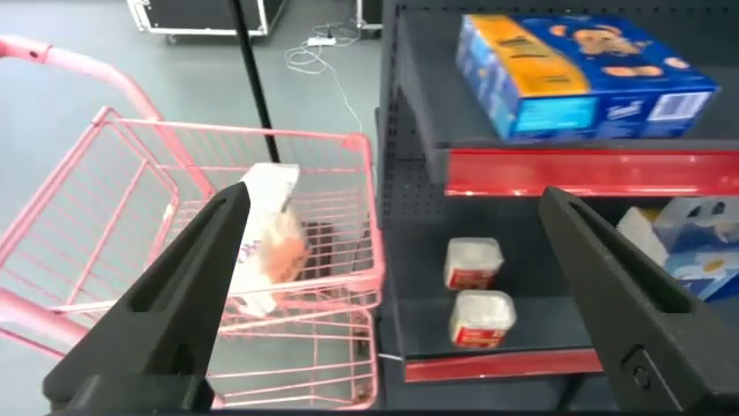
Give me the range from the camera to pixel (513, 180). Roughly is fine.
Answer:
It's roughly 30cm from the lens.
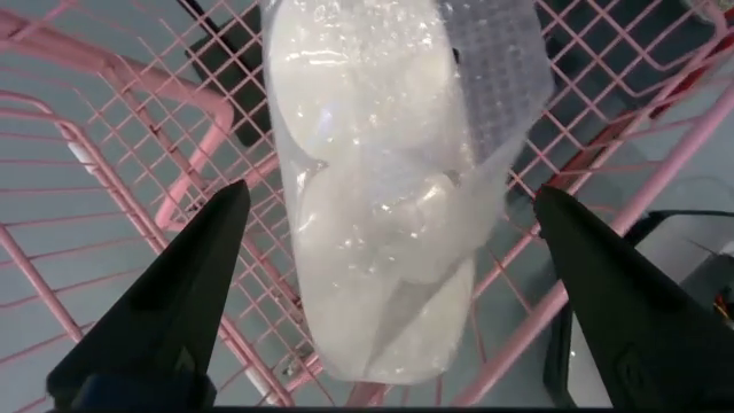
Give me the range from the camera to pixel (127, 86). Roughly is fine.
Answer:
It's roughly 36cm from the lens.
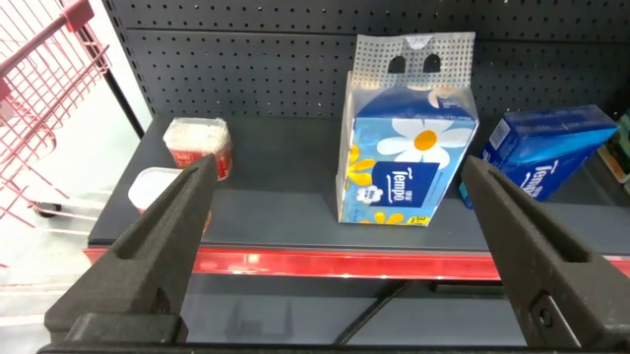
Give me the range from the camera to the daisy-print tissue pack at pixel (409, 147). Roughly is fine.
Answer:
It's roughly 35cm from the lens.
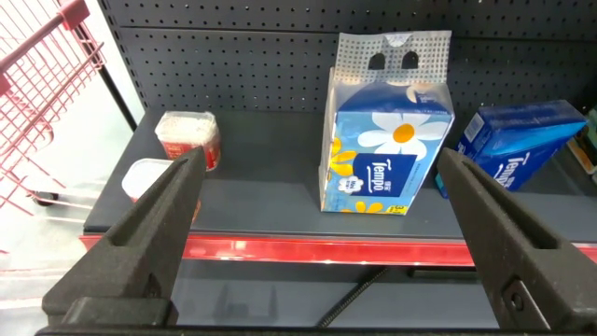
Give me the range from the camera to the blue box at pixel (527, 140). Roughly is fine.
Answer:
It's roughly 40cm from the lens.
